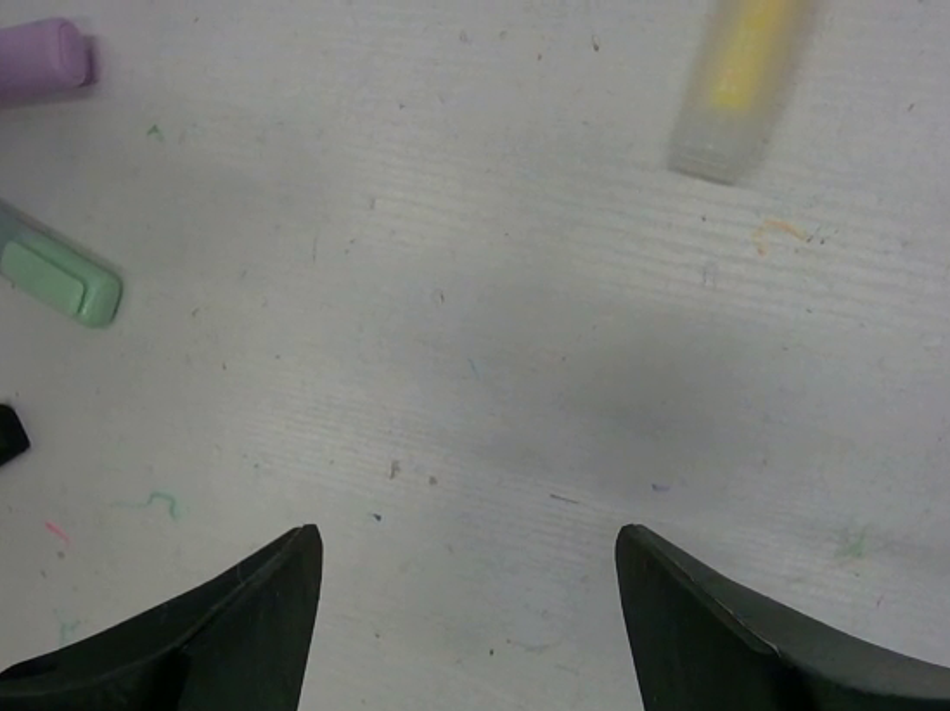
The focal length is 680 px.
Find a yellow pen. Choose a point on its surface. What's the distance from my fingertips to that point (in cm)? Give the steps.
Where the fingertips would meet: pixel (467, 508), depth ≈ 14.9 cm
Yellow pen: pixel (746, 56), depth ≈ 19.0 cm
Ahead = object depth − fingertip depth = 19.0 − 14.9 = 4.1 cm
Right of the fingertips ≈ 7.8 cm
Down from the fingertips ≈ -12.2 cm
Straight-line distance = √(ahead² + right² + down²) = √(4.1² + 7.8² + (-12.2)²) = 15.0 cm
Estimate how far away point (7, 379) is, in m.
0.296
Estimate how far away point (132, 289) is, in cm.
27.1
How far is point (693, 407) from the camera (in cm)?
22.0
